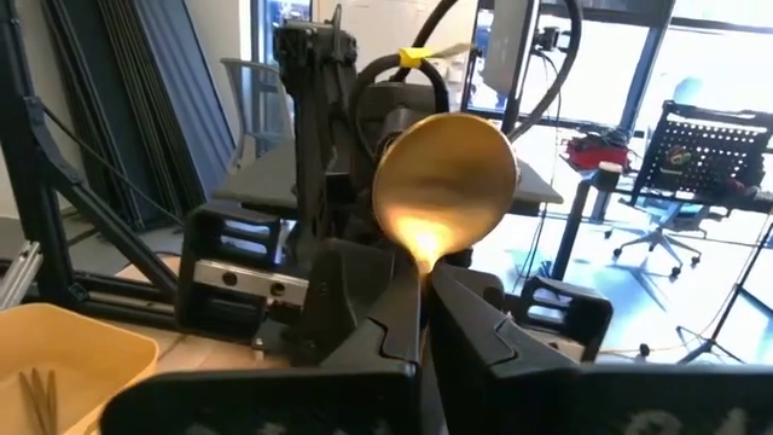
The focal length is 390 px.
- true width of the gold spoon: 4.1 cm
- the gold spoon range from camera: 10.5 cm
